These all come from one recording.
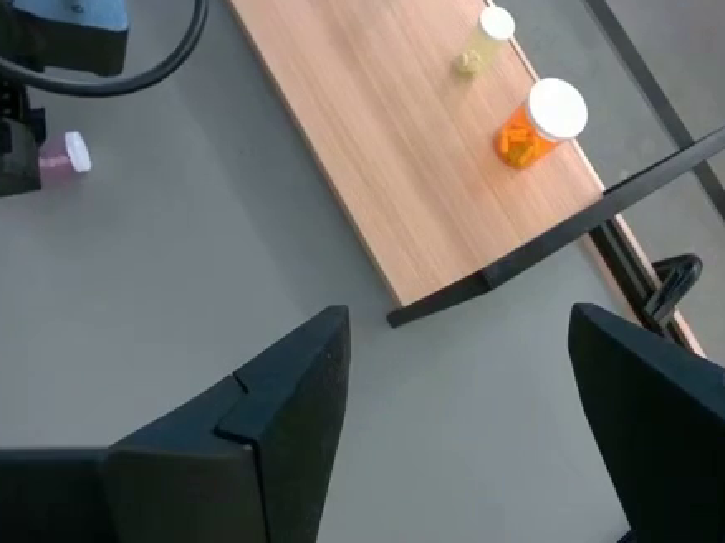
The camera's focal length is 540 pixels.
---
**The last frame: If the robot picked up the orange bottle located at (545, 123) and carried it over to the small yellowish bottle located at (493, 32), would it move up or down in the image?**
Up.

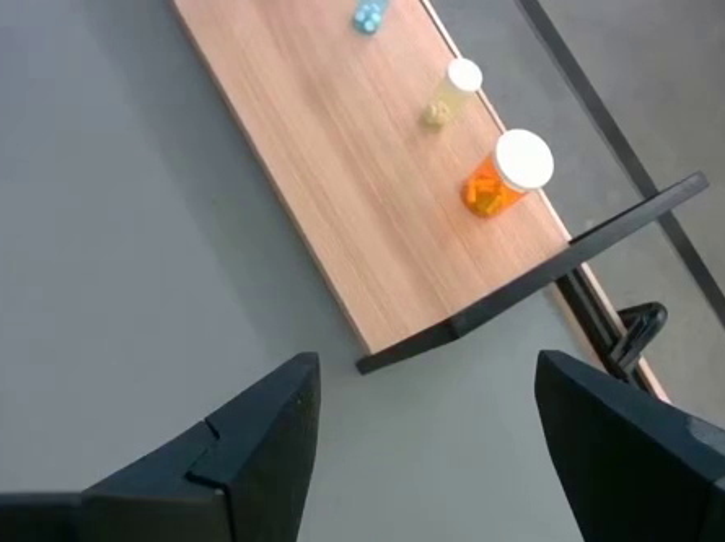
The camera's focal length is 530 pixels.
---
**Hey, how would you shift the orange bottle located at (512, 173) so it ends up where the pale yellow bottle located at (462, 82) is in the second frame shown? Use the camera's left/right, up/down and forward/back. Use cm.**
3.2 cm left, then 6.8 cm up, then 1.3 cm forward.

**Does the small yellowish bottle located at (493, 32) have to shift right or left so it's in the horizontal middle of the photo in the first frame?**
Left.

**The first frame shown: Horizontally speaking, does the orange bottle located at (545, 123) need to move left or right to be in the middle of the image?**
Left.

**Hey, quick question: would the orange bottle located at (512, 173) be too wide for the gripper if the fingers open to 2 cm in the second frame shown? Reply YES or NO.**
YES.

